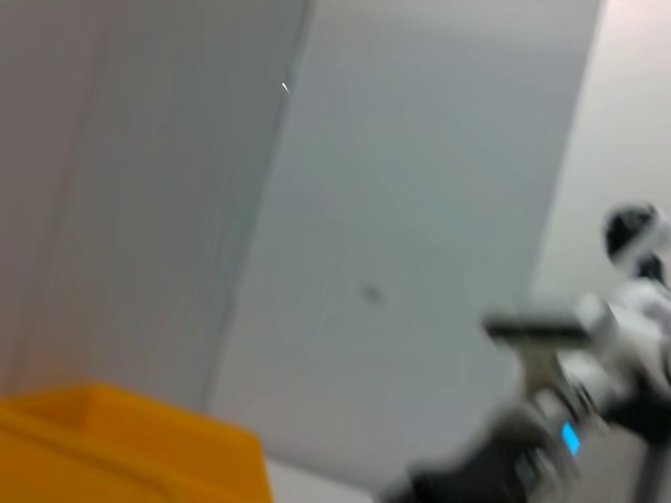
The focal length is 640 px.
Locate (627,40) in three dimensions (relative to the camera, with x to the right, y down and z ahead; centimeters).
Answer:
(103.2, -74.1, 222.6)

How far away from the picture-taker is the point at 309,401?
0.888 m

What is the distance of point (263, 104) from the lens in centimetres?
92.0

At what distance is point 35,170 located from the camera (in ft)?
1.726

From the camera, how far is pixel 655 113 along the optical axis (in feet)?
7.151

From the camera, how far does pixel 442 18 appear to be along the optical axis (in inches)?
34.20

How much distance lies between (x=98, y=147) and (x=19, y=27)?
136mm

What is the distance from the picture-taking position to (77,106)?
55.6 cm

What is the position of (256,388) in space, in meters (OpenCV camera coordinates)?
(-0.102, 0.190, 0.908)

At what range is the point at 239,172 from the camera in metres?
0.898

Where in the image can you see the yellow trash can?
(105,440)

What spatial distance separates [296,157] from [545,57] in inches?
14.01

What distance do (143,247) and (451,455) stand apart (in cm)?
46.9

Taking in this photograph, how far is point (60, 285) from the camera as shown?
0.588 metres

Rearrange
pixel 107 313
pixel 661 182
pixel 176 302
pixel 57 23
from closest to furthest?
pixel 57 23
pixel 107 313
pixel 176 302
pixel 661 182

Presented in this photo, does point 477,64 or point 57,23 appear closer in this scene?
point 57,23

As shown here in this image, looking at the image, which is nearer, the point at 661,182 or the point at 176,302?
the point at 176,302

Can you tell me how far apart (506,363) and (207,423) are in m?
0.420
